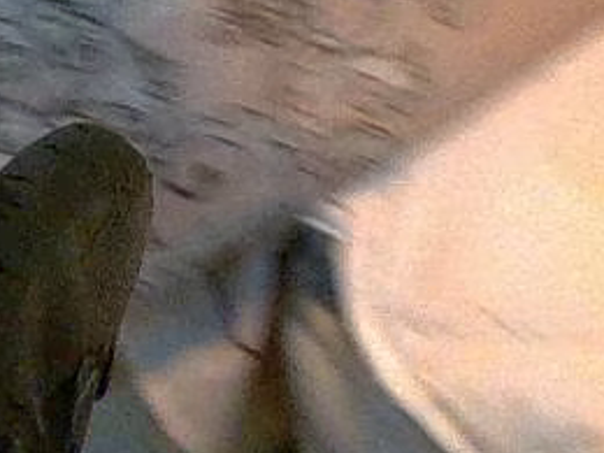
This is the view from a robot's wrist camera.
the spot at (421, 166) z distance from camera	35 centimeters
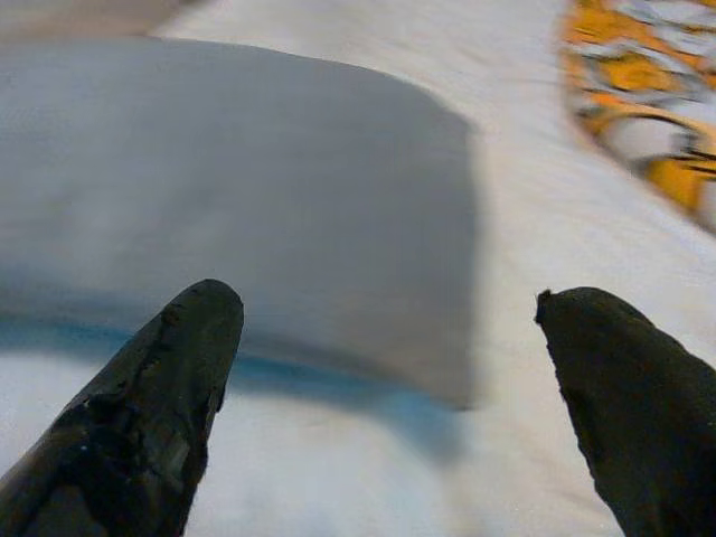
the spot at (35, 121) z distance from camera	26 centimeters
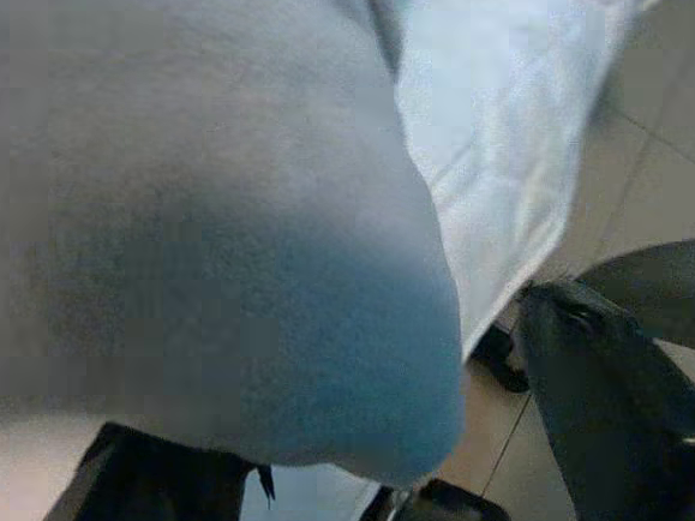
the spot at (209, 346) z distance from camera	6 centimeters
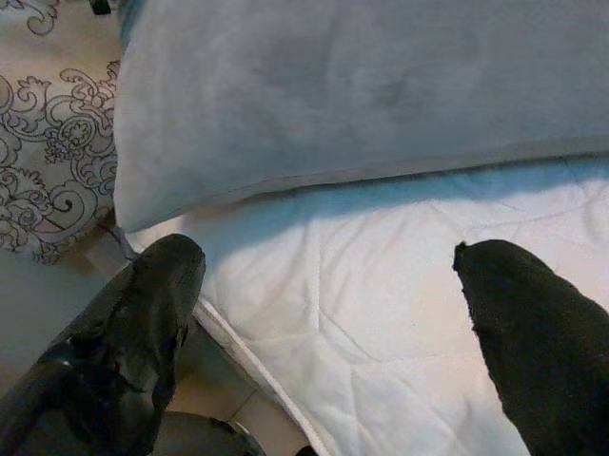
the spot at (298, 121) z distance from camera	23 centimeters
